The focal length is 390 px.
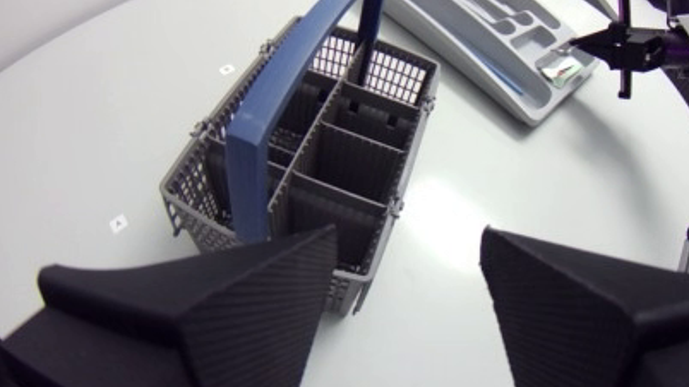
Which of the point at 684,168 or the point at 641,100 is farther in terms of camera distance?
the point at 641,100

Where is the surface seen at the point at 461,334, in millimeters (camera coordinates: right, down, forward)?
(102, 132, 328)

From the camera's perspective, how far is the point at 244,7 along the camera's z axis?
0.532m

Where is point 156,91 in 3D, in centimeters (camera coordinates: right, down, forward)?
(-23.6, -11.6, 43.0)

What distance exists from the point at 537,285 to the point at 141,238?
0.358 meters

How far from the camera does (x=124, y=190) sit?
359 millimetres

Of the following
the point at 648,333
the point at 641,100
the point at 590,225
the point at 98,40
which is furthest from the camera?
the point at 641,100

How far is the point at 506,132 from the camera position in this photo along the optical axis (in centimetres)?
46.1

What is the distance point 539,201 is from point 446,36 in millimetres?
247

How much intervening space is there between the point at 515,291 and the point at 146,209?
360mm

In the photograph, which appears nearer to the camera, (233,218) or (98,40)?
(233,218)

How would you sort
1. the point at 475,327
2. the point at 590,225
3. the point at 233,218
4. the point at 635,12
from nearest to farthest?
the point at 233,218 → the point at 475,327 → the point at 590,225 → the point at 635,12

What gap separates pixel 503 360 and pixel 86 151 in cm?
48.2

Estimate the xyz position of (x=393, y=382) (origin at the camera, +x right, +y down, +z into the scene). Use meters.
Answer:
(0.035, 0.162, 0.302)

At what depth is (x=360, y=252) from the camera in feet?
1.023

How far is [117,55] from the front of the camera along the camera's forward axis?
1.481ft

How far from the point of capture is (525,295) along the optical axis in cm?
7.6

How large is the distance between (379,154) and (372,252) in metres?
0.088

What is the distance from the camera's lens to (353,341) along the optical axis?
318 millimetres

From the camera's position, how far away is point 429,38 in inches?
20.10

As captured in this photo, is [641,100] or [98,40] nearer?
[98,40]

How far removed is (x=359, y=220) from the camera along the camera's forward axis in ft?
0.902

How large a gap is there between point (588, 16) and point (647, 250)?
23.92 inches
